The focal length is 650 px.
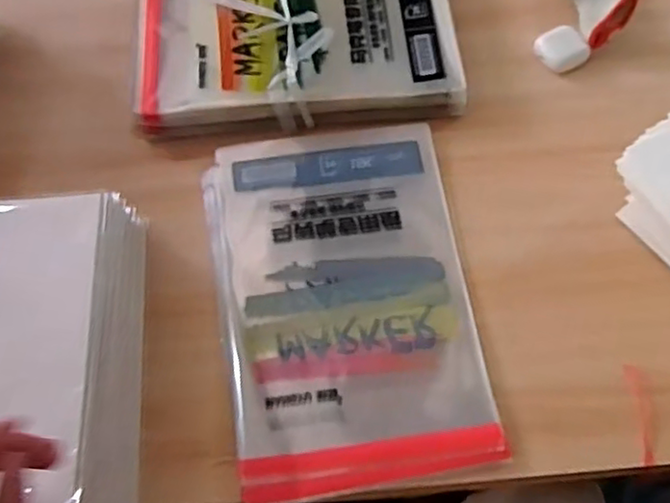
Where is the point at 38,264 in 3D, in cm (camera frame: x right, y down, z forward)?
(-22.4, 1.1, 49.4)

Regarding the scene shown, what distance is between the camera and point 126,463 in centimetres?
50.5

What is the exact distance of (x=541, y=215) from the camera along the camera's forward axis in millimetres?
620

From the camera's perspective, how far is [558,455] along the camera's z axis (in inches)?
20.33

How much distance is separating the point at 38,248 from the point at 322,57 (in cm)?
34.2

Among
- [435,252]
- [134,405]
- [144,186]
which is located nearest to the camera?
[134,405]

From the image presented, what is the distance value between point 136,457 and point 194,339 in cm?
11.1

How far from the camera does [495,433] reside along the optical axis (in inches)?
20.19

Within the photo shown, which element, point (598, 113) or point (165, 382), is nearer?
point (165, 382)

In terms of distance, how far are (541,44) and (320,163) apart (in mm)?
275

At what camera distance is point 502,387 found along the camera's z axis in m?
0.545

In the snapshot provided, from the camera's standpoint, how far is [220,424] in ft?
1.762

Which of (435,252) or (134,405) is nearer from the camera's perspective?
(134,405)

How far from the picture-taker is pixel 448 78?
658mm

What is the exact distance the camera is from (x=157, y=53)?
0.685 meters

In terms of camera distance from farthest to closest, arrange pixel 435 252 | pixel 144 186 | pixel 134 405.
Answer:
pixel 144 186 > pixel 435 252 > pixel 134 405

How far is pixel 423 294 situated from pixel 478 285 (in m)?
0.053

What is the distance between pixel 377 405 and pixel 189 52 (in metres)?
0.403

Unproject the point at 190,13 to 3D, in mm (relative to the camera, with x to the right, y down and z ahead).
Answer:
(-153, -250, 702)

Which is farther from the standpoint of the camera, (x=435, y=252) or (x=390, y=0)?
(x=390, y=0)

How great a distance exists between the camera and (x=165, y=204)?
2.121 ft

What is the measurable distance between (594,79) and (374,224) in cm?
28.7

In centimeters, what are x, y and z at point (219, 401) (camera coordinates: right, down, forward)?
(-9.9, 12.8, 54.7)
